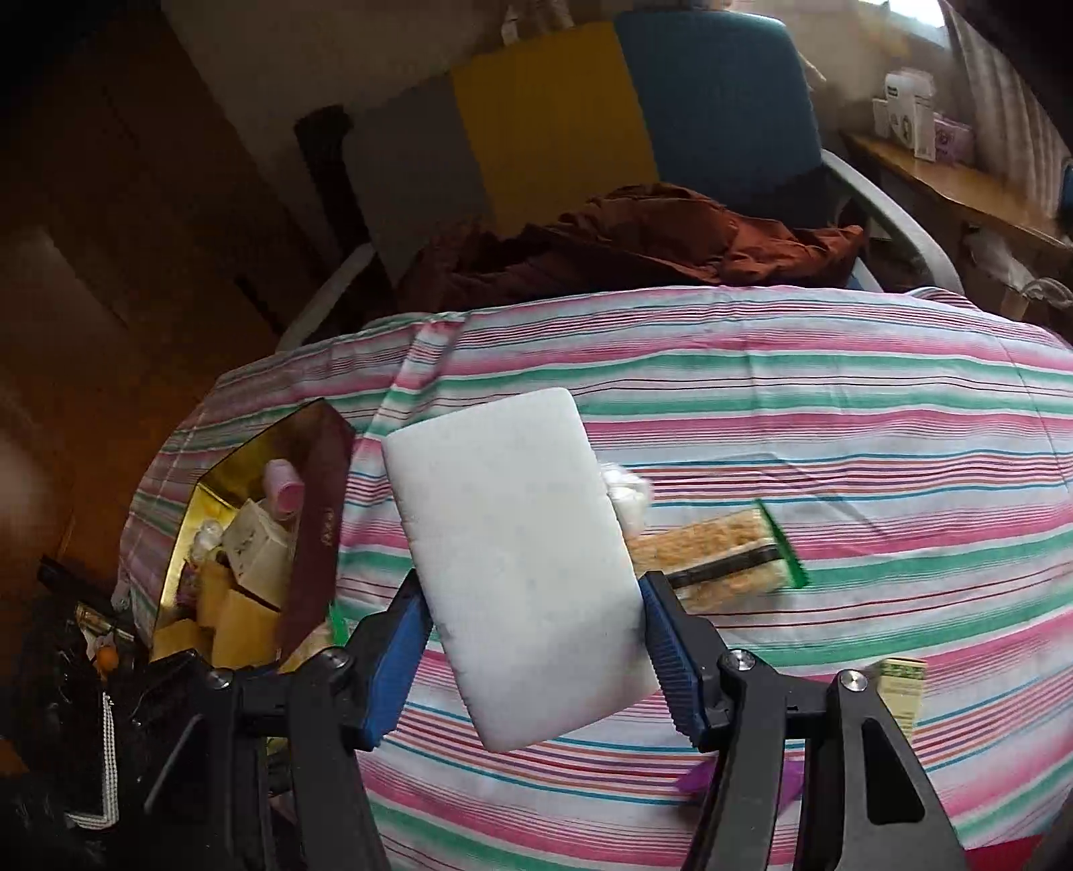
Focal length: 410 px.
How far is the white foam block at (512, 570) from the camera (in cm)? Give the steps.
Actual span ~ 6.1 cm
Edge pixels: (427, 599), (621, 535)
Span in the image = sqrt((621 - 427)**2 + (599 - 535)**2) = 204 px
Distance from the camera = focal length * actual span / span in the image = 410 * 6.1 / 204 = 12.3 cm
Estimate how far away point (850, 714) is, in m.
0.05
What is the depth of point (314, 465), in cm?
32.5
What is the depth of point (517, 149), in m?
0.70
